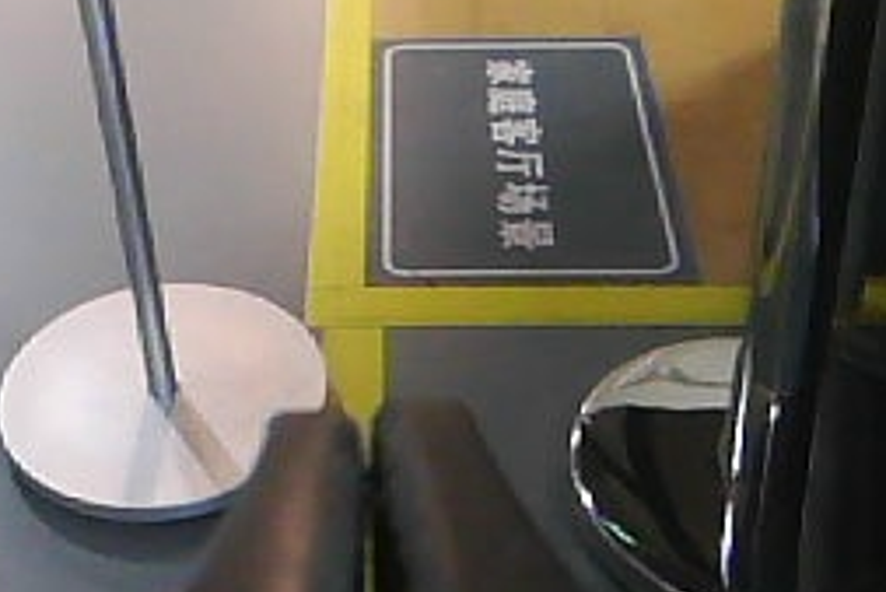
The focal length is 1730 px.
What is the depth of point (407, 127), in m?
1.834
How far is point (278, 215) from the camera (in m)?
1.712
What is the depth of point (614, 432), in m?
1.363
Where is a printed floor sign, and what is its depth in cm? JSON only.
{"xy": [513, 162], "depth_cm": 177.3}
